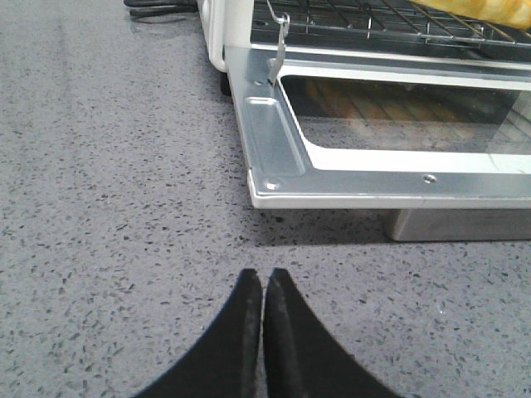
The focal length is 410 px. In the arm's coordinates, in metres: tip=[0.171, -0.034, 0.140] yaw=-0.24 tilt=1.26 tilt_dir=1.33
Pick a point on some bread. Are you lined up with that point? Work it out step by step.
Bread: pixel (517, 16)
Where the gripper would land, going straight down: (260, 373)
Gap right in the picture: about 0.178 m
Gap up in the picture: about 0.229 m
Picture right, in the arm's axes = (cos(yaw), sin(yaw)) = (cos(-0.24), sin(-0.24)) = (0.971, -0.238)
Picture up, in the arm's axes = (-sin(yaw), cos(yaw)) = (0.238, 0.971)
Move = gap right * picture right + gap up * picture up = 0.178 * (0.971, -0.238) + 0.229 * (0.238, 0.971) = (0.227, 0.180) m
Goal = tip + move = (0.171, -0.034) + (0.227, 0.180) = (0.398, 0.146) m
Length of the move = sqrt(0.227^2 + 0.180^2) = 0.290 m
Lined up (within 0.02 m)? 0.290 >= 0.02, so no
